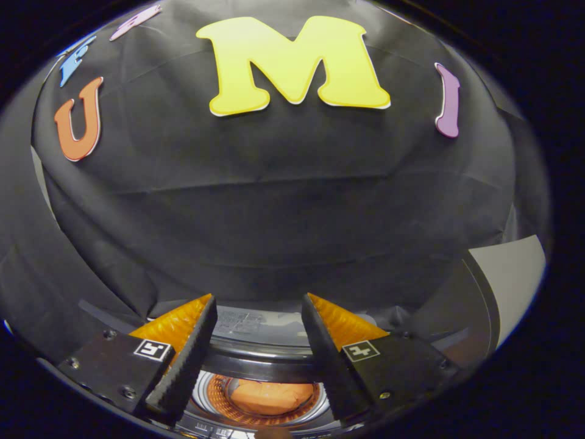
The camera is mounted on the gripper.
Depth to the spot at pixel (113, 253), please. (in centimeters)
Answer:
56.0
Compared with the spot at pixel (379, 169), is the spot at pixel (408, 235) closer to the camera?
Answer:
no
Compute the depth of the spot at pixel (382, 285) in camera coordinates. (in centimeters)
Answer:
75.1
Distance, the spot at pixel (379, 169) to the spot at pixel (178, 277) in centimeters?
Answer:
82.7
